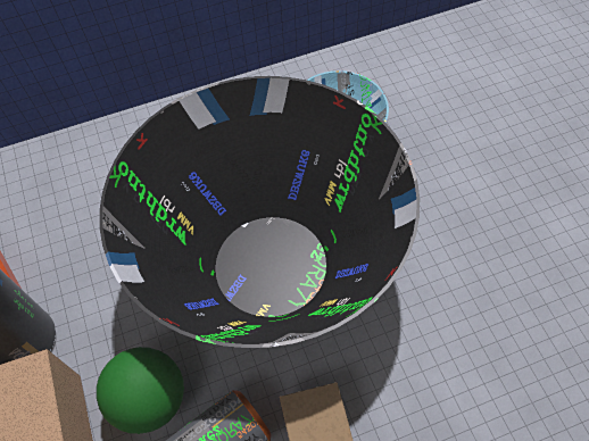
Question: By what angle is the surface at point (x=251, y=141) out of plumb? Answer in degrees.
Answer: 30°

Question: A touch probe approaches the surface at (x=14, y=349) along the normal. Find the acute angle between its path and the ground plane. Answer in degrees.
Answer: 0°

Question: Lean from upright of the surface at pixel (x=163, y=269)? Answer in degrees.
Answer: 31°

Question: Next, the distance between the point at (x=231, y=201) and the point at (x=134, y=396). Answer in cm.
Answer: 21.7cm

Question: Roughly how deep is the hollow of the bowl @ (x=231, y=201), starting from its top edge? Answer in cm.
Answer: 12.4cm

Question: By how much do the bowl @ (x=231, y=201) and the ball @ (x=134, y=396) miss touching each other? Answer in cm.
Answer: 4.2cm

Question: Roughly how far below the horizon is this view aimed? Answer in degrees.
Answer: 59°

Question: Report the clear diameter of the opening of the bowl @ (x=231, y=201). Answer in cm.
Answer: 25.1cm

